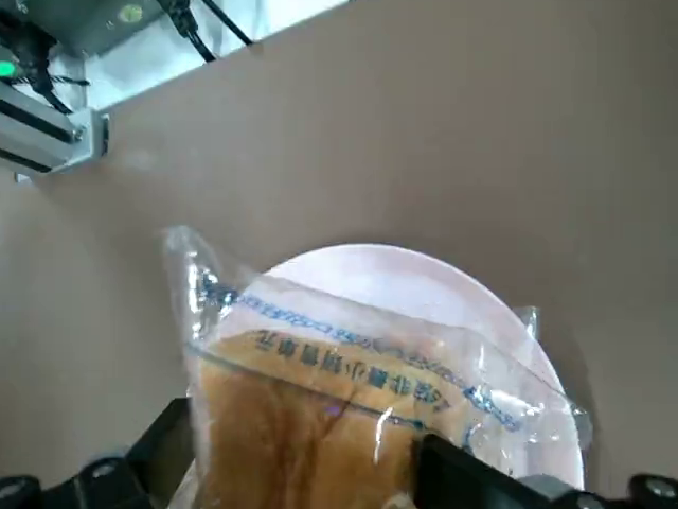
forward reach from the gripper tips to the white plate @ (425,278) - 4.3 centimetres
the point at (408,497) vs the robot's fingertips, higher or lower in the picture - lower
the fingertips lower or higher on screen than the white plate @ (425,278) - lower
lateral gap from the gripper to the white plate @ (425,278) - 4.8 centimetres right
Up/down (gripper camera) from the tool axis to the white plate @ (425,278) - up
